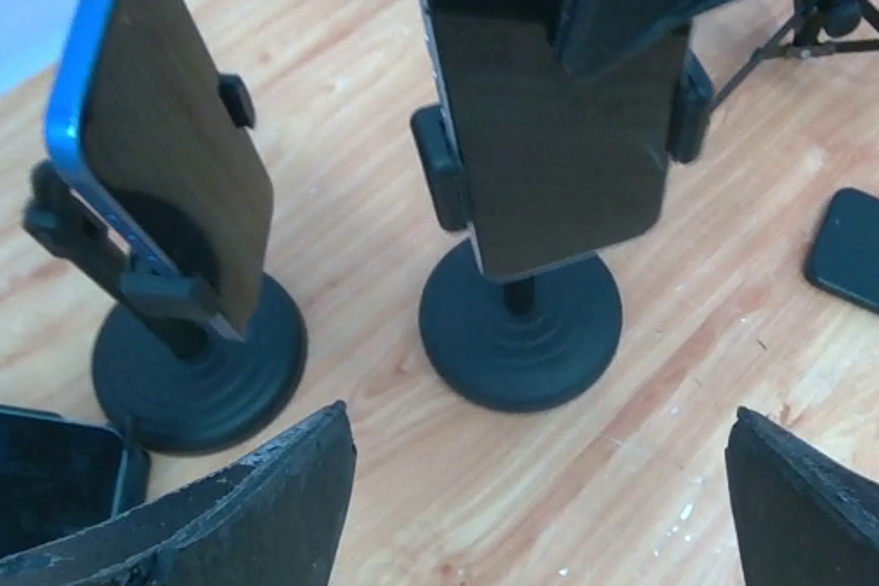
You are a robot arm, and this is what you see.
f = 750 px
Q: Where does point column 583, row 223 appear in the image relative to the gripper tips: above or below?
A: above
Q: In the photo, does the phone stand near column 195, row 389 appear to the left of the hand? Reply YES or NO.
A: YES
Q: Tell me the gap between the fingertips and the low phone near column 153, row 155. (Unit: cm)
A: 13.5
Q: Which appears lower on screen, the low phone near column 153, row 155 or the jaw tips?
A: the jaw tips
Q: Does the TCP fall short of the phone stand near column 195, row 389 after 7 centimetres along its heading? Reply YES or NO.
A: YES
